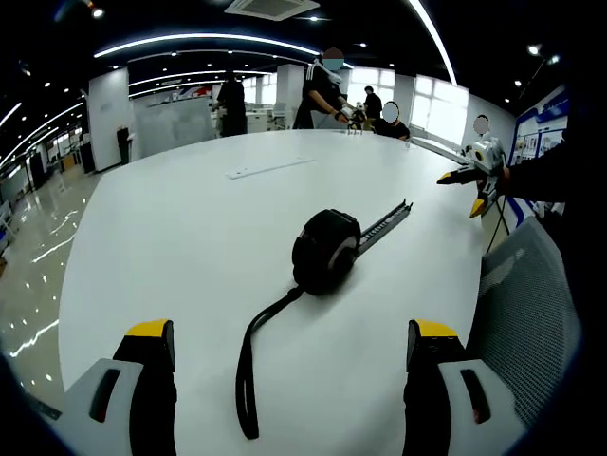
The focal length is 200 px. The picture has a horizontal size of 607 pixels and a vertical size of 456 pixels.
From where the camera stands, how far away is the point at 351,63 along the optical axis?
4265 millimetres

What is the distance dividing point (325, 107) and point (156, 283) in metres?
1.55

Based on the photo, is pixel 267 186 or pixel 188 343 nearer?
pixel 188 343

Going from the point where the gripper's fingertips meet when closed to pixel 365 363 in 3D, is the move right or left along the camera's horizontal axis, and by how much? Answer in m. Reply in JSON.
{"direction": "right", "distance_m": 0.065}

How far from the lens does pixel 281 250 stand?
0.952 feet

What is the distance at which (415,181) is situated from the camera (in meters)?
0.62

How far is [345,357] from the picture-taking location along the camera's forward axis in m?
0.17

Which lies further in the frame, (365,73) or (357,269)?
(365,73)

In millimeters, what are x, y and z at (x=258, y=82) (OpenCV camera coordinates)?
(-1331, -4939, 5257)

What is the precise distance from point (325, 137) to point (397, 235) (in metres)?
0.95

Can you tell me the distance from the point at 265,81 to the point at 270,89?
421 mm

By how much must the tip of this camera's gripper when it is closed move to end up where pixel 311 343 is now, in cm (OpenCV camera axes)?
(1.0, 5.8, 6.7)

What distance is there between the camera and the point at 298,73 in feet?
16.02

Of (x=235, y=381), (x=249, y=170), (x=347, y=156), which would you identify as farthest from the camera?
(x=347, y=156)

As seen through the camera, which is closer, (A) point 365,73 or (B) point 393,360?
(B) point 393,360

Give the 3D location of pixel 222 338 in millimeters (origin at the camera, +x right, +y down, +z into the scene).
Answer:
(-78, 112, 175)

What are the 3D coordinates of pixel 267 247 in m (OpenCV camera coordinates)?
(-0.045, 0.025, 0.294)

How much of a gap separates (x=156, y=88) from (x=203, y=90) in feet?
5.20

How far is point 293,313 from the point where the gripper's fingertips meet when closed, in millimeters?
101

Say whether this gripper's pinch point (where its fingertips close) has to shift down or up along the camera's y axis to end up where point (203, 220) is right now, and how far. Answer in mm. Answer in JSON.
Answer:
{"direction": "up", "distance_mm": 76}

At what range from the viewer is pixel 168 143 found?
829 millimetres

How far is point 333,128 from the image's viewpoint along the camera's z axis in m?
1.53

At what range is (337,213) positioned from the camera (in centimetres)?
21.4

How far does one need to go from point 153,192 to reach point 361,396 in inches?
23.31

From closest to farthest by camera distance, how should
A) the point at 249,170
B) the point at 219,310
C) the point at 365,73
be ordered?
the point at 219,310, the point at 249,170, the point at 365,73

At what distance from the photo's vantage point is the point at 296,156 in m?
0.70

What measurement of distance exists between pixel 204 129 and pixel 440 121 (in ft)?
18.27
